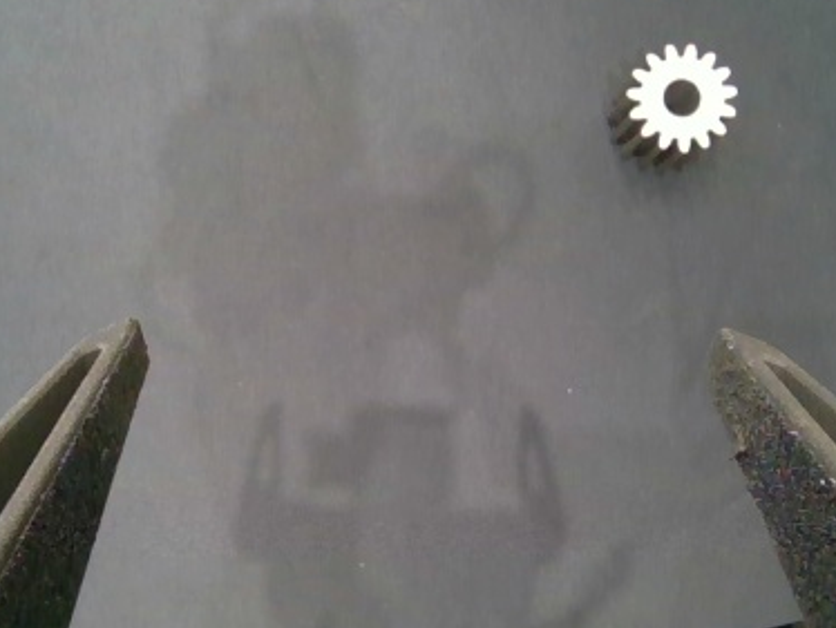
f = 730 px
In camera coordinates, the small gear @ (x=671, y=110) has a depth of 29.8 centimetres.
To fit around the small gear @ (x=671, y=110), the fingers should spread 3.9 centimetres.
